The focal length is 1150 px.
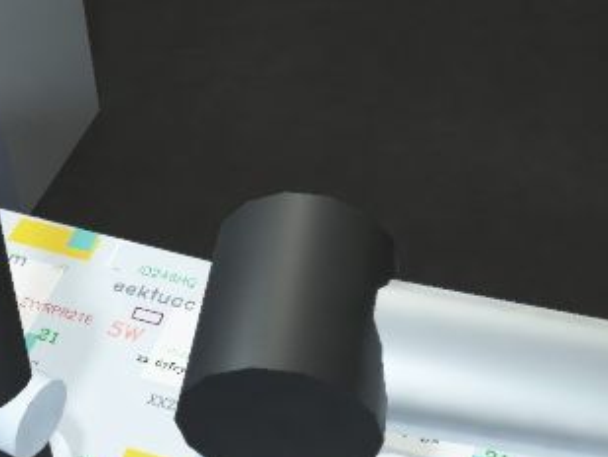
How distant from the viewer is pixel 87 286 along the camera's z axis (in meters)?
1.051

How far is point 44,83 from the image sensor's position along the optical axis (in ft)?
6.727

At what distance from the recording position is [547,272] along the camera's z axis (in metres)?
2.053

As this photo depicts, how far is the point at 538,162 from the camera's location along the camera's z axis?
2239 millimetres

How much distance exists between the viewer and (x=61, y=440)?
90.5 centimetres
